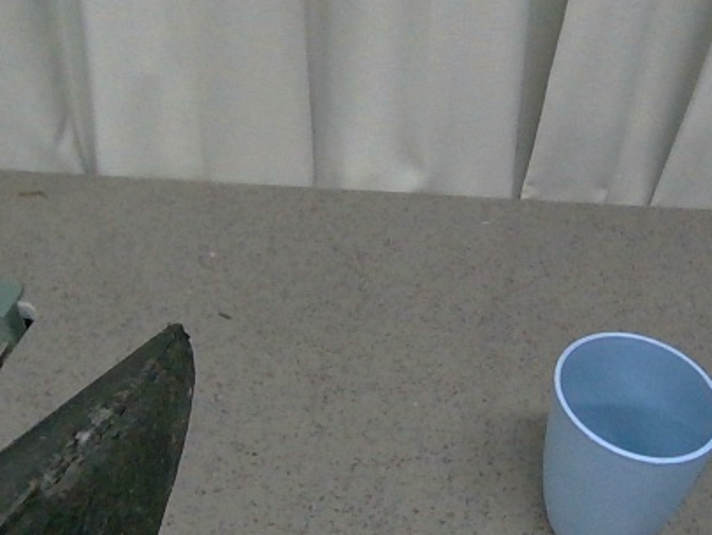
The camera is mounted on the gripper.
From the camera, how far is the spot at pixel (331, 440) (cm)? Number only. 42.8
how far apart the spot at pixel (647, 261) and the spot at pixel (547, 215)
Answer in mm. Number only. 98
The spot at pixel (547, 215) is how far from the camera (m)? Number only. 0.629
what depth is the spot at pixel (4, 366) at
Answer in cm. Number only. 48.2
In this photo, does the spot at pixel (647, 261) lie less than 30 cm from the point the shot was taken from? No.
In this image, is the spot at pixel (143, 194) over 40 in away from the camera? No.
